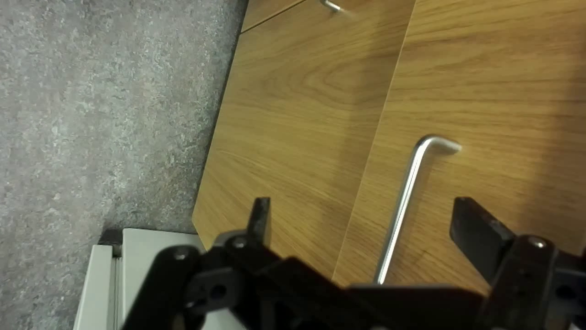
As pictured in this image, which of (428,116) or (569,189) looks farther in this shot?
(428,116)

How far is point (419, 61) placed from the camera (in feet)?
0.807

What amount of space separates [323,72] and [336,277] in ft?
0.752

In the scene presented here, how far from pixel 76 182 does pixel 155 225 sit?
0.215 meters

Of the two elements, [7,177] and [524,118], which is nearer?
[524,118]

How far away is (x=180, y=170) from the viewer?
2.972ft

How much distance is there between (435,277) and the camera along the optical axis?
20.4 centimetres

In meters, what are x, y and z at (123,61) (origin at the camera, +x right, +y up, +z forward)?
(-0.407, 0.248, 0.802)

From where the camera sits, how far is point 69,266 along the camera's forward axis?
837mm

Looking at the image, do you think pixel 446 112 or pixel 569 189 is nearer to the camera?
pixel 569 189

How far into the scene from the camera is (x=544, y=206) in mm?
160

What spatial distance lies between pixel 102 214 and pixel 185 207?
0.659ft

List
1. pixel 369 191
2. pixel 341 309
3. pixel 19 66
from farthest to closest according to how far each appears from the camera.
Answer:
pixel 19 66
pixel 369 191
pixel 341 309

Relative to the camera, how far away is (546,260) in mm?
104

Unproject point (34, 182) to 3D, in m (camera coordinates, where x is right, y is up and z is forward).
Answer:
(-0.599, -0.038, 0.773)

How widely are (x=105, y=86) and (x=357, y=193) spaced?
74.5 centimetres

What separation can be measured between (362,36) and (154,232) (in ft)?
2.478

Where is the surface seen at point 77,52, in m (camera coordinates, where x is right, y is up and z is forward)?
(-0.492, 0.255, 0.761)

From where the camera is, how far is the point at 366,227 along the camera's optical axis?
0.871 feet

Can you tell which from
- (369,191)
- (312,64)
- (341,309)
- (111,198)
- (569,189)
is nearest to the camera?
(341,309)

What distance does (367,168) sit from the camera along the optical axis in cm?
28.1

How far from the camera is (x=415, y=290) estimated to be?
94 mm

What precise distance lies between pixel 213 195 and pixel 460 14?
56.5cm
